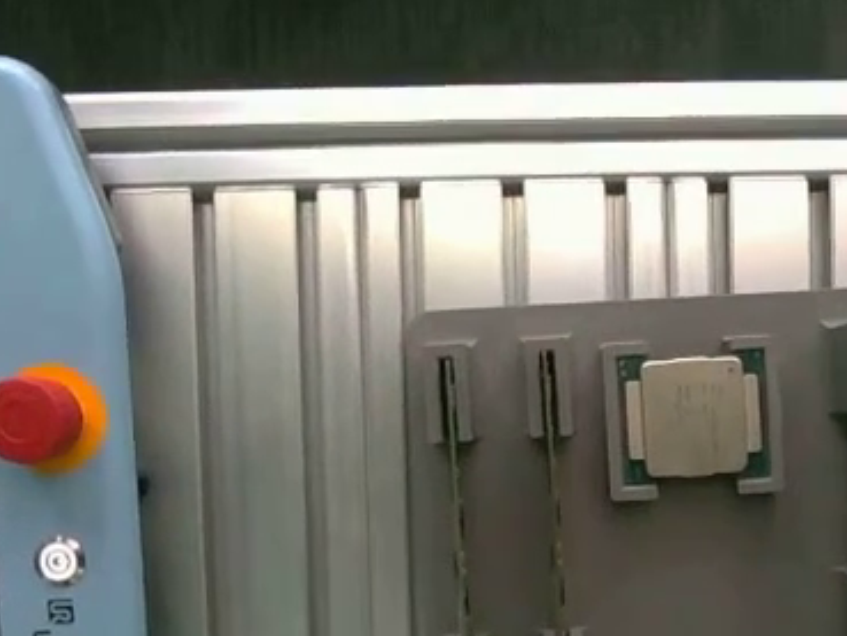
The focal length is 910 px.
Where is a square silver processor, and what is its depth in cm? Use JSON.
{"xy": [696, 405], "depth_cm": 33.2}
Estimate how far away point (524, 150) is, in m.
0.351
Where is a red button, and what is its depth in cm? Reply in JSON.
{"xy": [33, 421], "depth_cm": 29.0}
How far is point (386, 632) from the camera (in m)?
0.353
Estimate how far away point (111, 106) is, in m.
0.343
